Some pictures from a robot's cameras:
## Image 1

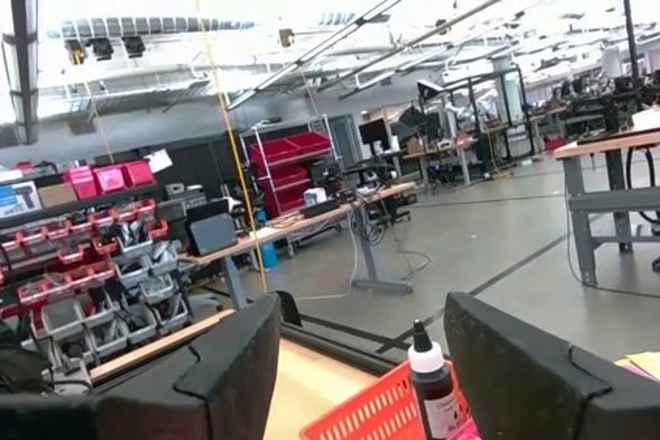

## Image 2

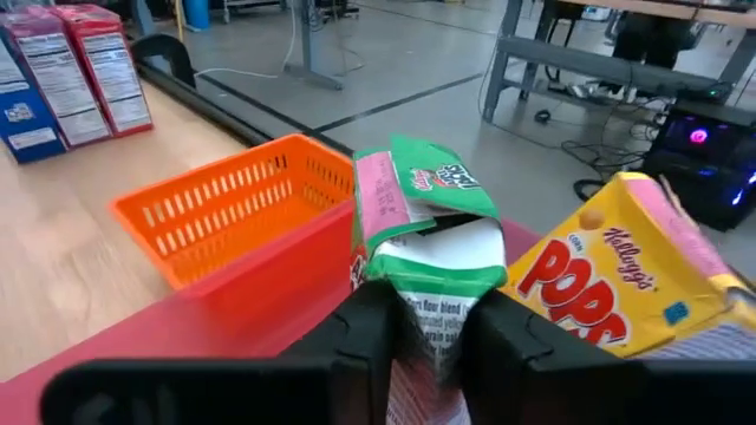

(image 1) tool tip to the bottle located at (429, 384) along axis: 178 millimetres.
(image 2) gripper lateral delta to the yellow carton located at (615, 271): Right: 80 millimetres.
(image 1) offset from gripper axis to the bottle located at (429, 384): Right: 77 millimetres; down: 172 millimetres.
